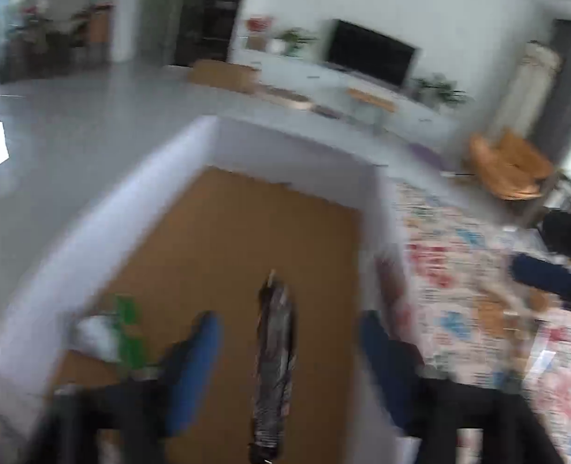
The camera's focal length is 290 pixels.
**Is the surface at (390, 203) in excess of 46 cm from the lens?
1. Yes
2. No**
2. No

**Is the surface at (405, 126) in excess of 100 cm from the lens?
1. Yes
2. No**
1. Yes

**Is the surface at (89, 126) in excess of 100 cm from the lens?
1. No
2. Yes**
2. Yes

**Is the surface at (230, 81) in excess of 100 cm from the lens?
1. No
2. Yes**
2. Yes

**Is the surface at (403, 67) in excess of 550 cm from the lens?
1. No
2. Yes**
1. No

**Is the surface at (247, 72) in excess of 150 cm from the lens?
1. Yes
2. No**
1. Yes

